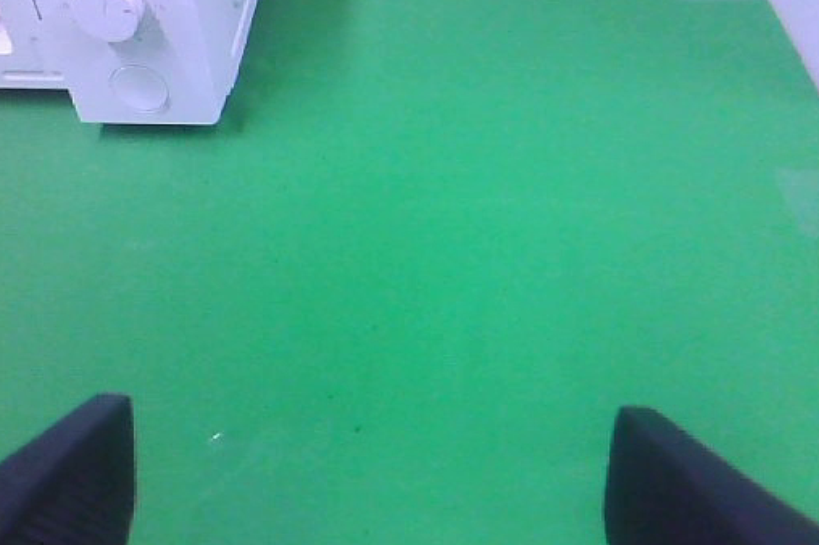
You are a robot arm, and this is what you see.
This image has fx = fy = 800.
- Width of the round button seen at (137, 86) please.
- Approximately 0.034 m.
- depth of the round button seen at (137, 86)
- Around 0.497 m.
